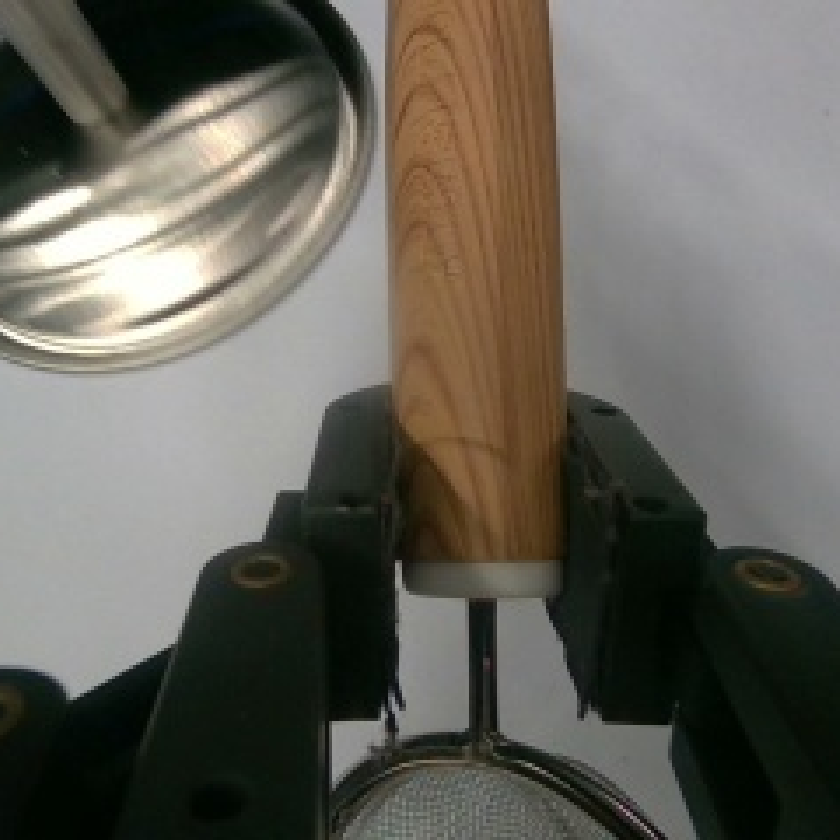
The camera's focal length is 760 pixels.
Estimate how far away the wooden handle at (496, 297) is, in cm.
9.5
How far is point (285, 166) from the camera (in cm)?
21.2
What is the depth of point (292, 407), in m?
0.20
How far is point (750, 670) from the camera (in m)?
0.06
